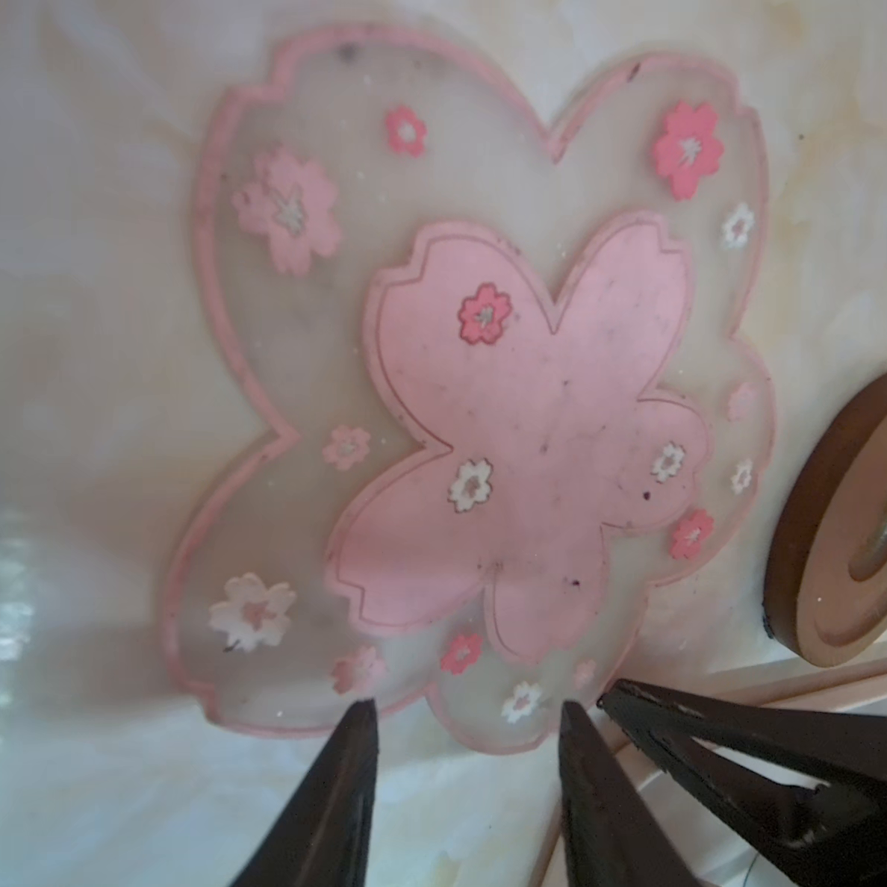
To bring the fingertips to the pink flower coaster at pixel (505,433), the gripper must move 9 mm to the right, 42 mm up and 33 mm forward.
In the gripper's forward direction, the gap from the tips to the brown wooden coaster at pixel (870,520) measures 85 mm.
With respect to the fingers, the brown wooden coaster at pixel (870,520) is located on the right.
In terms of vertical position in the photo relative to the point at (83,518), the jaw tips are further down.
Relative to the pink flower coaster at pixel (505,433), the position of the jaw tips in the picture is lower.
